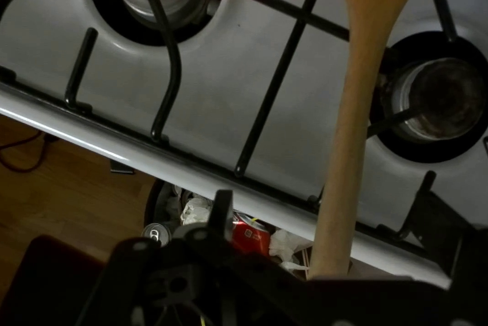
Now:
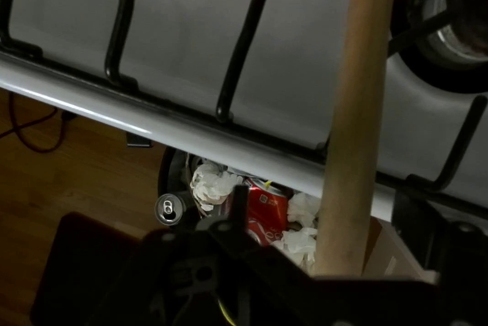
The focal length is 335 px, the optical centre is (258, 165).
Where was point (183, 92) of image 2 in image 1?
[203, 147]
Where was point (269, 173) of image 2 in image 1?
[270, 217]
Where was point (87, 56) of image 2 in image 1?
[126, 112]
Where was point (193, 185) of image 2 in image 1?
[183, 217]
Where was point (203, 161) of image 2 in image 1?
[193, 195]
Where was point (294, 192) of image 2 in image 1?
[276, 229]
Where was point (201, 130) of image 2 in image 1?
[217, 180]
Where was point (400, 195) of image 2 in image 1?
[373, 241]
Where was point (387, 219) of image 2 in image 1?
[361, 259]
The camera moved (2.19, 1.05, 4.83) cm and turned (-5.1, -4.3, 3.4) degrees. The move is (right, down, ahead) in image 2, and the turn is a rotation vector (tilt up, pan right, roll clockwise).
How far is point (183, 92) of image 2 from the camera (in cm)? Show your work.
Match in image 1: (203, 147)
Lens distortion: small
Without the rotation = (203, 147) rotated by (5.1, 4.3, -3.4) degrees = (226, 120)
Parallax in x = 226 - 183 = 43 px
Pixels from centre = 226 - 258 = -32 px
Depth = (focal length × move right - pixels from centre × move ahead) / parallax = (335 × 2.19 - (-32) × 4.83) / 43 = (733.65 - (-154.56)) / 43 = 888.21 / 43 = 20.7 cm
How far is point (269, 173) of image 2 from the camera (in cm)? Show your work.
Match in image 1: (270, 217)
Lens distortion: small
Without the rotation = (270, 217) rotated by (5.1, 4.3, -3.4) degrees = (297, 185)
Parallax in x = 297 - 269 = 28 px
Pixels from centre = 297 - 258 = 39 px
Depth = (focal length × move right - pixels from centre × move ahead) / parallax = (335 × 2.19 - 39 × 4.83) / 28 = (733.65 - 188.37) / 28 = 545.28 / 28 = 19.5 cm
